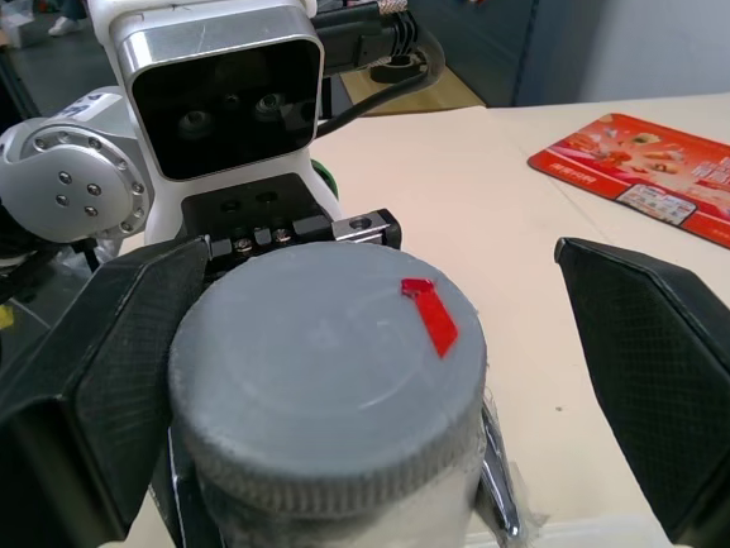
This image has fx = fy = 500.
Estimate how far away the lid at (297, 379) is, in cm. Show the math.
Physical span ≈ 4.5 cm
Endpoints: (170, 379), (483, 379)
Apparent span = 483 - 170 = 313 px
Depth = focal length · physical span / apparent span = 500 · 4.5 / 313 = 7.2 cm
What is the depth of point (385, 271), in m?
0.087
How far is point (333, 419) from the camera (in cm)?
6.5
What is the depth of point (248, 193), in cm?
14.8
